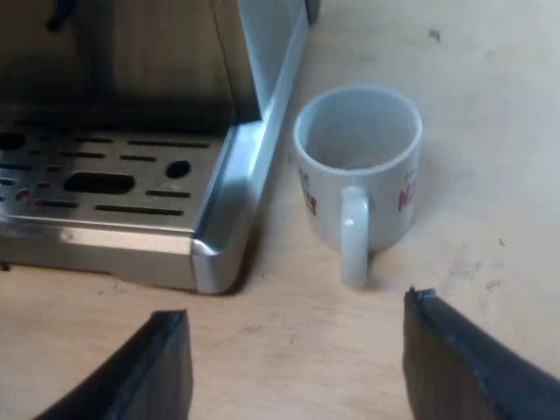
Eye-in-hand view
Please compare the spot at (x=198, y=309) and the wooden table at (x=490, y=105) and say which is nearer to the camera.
the spot at (x=198, y=309)

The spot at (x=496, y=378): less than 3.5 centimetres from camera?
no

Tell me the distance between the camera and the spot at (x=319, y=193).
about 34.8 centimetres

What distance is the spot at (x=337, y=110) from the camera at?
about 37.4 centimetres

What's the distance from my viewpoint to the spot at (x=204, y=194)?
about 37.3 centimetres

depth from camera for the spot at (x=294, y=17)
about 48.8 centimetres

